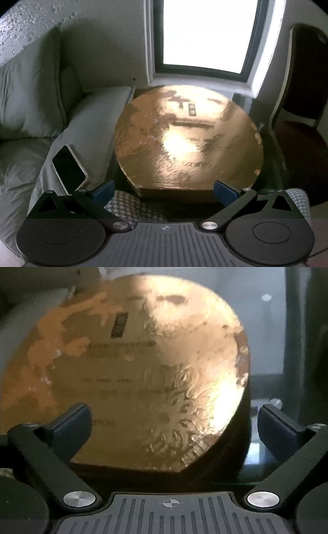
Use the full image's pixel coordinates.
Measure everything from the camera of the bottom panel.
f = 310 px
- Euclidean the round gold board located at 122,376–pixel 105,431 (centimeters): 7.9
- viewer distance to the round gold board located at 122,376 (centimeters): 39.6
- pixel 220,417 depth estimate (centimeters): 32.8
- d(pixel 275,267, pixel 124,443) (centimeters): 49.6
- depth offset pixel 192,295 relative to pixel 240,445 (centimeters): 6.5
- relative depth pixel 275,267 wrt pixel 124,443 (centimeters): 24.9
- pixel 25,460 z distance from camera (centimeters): 8.0
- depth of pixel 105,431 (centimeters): 35.7
